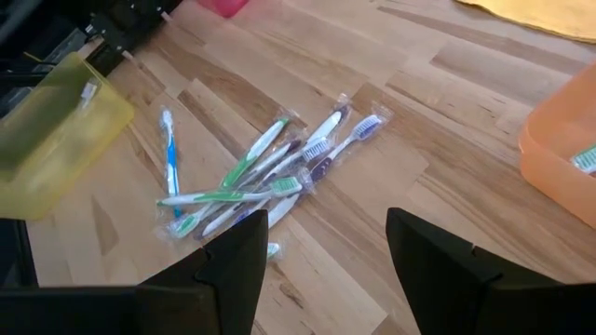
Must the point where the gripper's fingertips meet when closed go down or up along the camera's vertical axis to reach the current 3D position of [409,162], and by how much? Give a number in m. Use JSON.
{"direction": "up", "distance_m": 0.023}

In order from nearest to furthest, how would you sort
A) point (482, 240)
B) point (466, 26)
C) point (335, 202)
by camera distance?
1. point (482, 240)
2. point (335, 202)
3. point (466, 26)

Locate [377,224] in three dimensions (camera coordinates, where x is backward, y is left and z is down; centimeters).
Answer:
(-27.5, -6.8, 5.2)

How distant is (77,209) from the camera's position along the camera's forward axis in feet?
1.460

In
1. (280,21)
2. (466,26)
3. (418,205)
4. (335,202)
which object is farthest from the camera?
(280,21)

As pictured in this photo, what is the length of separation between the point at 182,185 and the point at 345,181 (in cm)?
21.3

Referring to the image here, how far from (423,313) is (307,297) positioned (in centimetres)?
20.7

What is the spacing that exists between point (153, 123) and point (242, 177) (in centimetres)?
21.4

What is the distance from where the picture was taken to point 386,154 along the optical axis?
0.987 ft

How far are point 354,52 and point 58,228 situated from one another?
0.492 meters

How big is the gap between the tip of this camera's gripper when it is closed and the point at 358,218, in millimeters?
183

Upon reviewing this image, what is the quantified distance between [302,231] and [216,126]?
0.656ft

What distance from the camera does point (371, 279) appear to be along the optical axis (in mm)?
258

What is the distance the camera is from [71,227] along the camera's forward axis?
1.420 feet

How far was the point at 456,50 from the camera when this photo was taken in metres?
0.321

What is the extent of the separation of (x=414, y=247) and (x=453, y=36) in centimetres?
32.5

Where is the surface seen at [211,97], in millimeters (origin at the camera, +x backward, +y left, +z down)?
(-438, 133, -102)

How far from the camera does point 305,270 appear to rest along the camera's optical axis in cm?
28.2

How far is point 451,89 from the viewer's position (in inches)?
11.97

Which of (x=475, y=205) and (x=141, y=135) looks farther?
(x=141, y=135)

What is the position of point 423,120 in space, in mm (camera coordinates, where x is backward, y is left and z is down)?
(-302, -120, -47)

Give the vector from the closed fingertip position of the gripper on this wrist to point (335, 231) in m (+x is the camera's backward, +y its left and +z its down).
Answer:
(-0.179, -0.020, 0.042)

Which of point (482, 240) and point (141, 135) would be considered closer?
point (482, 240)

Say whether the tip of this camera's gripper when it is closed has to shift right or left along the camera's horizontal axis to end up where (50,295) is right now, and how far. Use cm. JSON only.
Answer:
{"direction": "left", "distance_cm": 4.0}

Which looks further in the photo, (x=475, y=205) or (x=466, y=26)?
(x=466, y=26)

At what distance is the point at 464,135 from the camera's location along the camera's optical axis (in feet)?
0.920

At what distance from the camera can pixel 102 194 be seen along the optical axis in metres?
0.439
